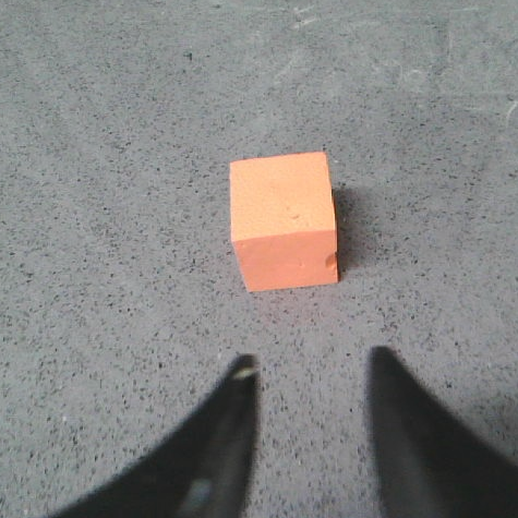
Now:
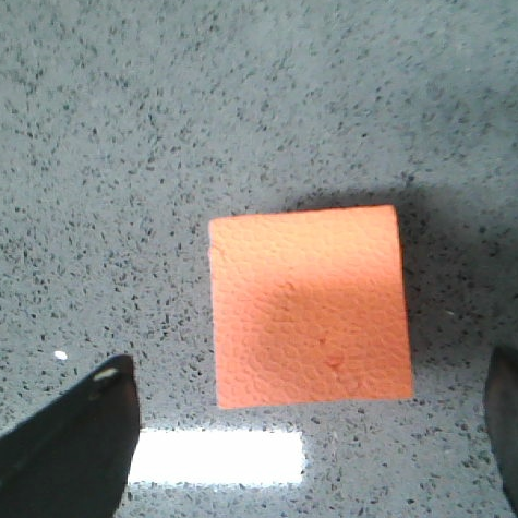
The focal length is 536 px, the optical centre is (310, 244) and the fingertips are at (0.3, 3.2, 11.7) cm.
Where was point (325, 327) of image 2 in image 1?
[289, 202]
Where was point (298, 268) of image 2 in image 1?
[276, 178]
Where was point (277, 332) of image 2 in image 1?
[264, 205]
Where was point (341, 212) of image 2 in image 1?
[298, 155]
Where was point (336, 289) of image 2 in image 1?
[295, 186]
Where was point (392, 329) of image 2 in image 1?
[324, 201]
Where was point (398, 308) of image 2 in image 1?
[327, 192]
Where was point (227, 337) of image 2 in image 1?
[238, 209]
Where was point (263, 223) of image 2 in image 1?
[258, 161]
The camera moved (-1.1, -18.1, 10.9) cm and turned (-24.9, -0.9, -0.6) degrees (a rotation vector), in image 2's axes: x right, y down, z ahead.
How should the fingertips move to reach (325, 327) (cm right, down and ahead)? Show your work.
In image 1: (289, 202)
Lens distortion: small
With the camera's turn undone = (289, 202) rotated by (24.9, 0.9, 0.6) degrees = (297, -58)
Shift in y = -58 - 327 = -385 px
Pixels from centre = -58 - 244 = -302 px
Depth = (focal length * move down - pixels from centre * move ahead) / shift = (536 * (-18.1) - (-302) * 10.9) / (-385) = (-9701.6 - (-3291.8)) / (-385) = -6409.8 / (-385) = 16.6 cm
Right of the camera = (x - centre x) * depth / focal length = (325 - 310) * 16.6 / 536 = 0.5 cm
Down from the camera = (y - centre y) * depth / focal length = (327 - 244) * 16.6 / 536 = 2.6 cm
Offset = (right, down, depth) - fingertips = (0.5, 2.6, 16.6) - (0.3, 3.2, 11.7) = (0.2, -0.6, 4.9) cm
If I closed now, would that point be between the fingertips? no
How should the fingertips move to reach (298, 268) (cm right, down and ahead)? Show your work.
In image 1: (276, 178)
Lens distortion: small
With the camera's turn undone = (276, 178) rotated by (24.9, 0.9, 0.6) degrees = (282, -90)
Shift in y = -90 - 268 = -358 px
Pixels from centre = -90 - 244 = -334 px
Depth = (focal length * move down - pixels from centre * move ahead) / shift = (536 * (-18.1) - (-334) * 10.9) / (-358) = (-9701.6 - (-3640.6)) / (-358) = -6061 / (-358) = 16.9 cm
Right of the camera = (x - centre x) * depth / focal length = (298 - 310) * 16.9 / 536 = -0.4 cm
Down from the camera = (y - centre y) * depth / focal length = (268 - 244) * 16.9 / 536 = 0.8 cm
Offset = (right, down, depth) - fingertips = (-0.4, 0.8, 16.9) - (0.3, 3.2, 11.7) = (-0.7, -2.4, 5.2) cm
If I closed now, would that point be between the fingertips? no
